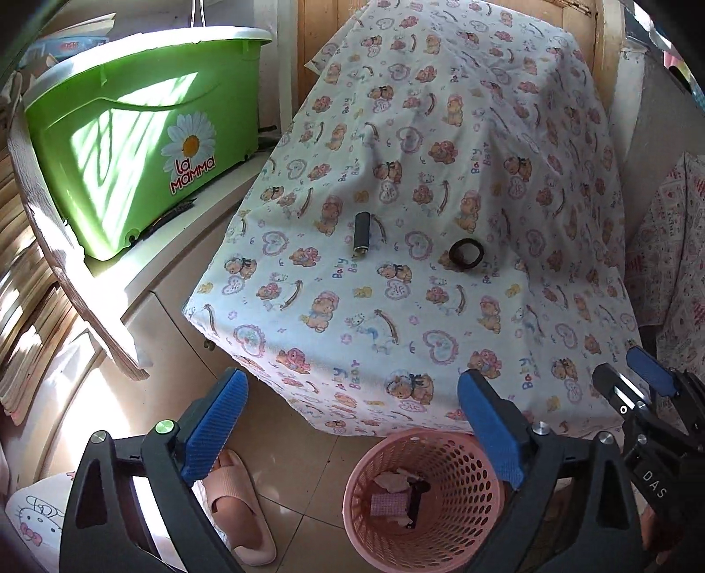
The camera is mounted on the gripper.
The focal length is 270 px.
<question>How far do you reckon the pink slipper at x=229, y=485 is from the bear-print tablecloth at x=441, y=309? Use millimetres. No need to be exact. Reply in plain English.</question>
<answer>I'd say 503 mm.</answer>
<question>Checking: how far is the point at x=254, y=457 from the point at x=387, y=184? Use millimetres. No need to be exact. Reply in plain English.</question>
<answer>Close to 593 mm.</answer>
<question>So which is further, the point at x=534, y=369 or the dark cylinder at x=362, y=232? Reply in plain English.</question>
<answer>The dark cylinder at x=362, y=232 is the farther one.</answer>
